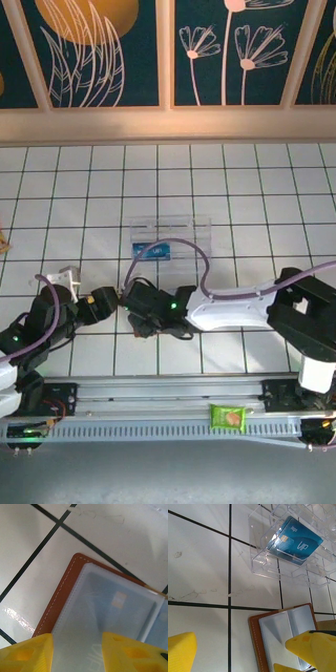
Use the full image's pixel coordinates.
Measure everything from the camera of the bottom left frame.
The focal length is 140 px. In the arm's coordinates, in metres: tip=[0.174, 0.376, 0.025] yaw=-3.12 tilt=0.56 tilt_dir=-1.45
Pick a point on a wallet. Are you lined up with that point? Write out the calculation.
Wallet: pixel (61, 595)
Where the gripper would land: (77, 638)
Offset right in the picture ~ -0.010 m
Offset up in the picture ~ 0.031 m
Picture right, in the arm's axes = (cos(yaw), sin(yaw)) = (cos(-3.12), sin(-3.12)) = (-1.000, -0.022)
Picture up, in the arm's axes = (-sin(yaw), cos(yaw)) = (0.022, -1.000)
Move = offset right * picture right + offset up * picture up = -0.010 * (-1.000, -0.022) + 0.031 * (0.022, -1.000) = (0.011, -0.031) m
New position = tip + move = (0.174, 0.376) + (0.011, -0.031) = (0.185, 0.345) m
Length of the move = sqrt(0.011**2 + (-0.031)**2) = 0.033 m
Lined up (within 0.02 m)? 0.033 >= 0.02, so no
